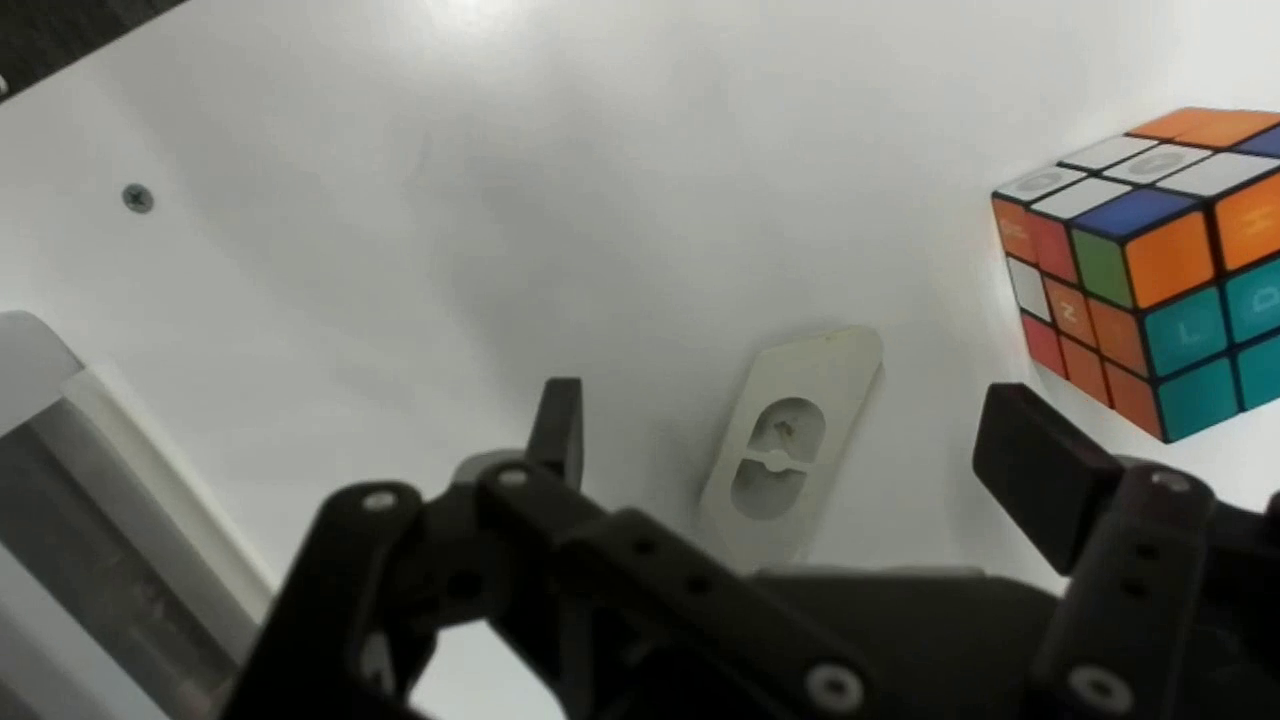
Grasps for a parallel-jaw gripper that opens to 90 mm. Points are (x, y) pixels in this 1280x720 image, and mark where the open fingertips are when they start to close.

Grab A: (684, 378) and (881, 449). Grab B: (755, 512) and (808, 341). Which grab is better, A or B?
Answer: A

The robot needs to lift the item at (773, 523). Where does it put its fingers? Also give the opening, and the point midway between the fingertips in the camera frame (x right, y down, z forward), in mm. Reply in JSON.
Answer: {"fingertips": [[685, 417], [862, 459]], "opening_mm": 60, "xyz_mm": [42, 24, 232]}

